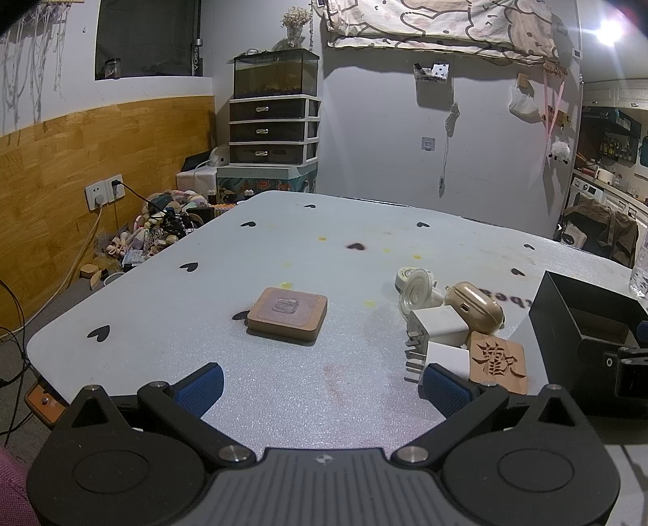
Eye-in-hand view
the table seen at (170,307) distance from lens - 13.1 inches
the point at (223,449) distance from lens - 2.4 inches
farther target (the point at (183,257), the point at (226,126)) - the point at (226,126)
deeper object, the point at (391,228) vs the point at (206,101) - the point at (206,101)
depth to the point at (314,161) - 46.5 inches
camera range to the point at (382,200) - 49.4 inches
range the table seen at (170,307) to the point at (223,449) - 12.5 inches
